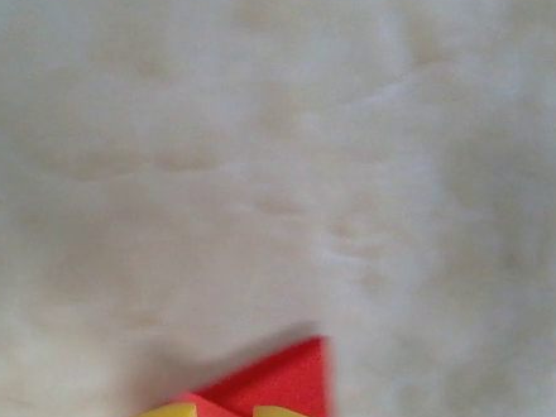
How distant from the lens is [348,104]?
0.189 metres

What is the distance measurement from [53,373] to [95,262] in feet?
0.098

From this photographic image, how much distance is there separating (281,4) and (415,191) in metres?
0.100

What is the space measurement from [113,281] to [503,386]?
26.0 centimetres

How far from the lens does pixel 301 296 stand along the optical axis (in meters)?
0.177

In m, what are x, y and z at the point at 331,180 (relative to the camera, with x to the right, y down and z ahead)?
(0.019, -0.010, 0.184)

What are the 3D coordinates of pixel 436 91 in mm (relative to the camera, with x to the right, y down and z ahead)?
(68, -50, 229)

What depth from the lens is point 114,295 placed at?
0.127 metres

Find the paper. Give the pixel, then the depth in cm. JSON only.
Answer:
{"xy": [281, 380], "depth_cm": 16.4}

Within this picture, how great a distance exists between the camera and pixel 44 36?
0.113 meters

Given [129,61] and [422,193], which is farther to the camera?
[422,193]

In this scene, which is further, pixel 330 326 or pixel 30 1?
pixel 330 326

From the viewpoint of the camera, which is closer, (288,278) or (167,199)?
(167,199)

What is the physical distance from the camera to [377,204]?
204 millimetres

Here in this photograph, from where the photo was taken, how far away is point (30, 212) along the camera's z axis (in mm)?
112

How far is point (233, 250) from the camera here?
154 mm

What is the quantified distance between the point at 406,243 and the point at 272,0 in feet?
0.375

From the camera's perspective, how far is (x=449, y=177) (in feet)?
0.789
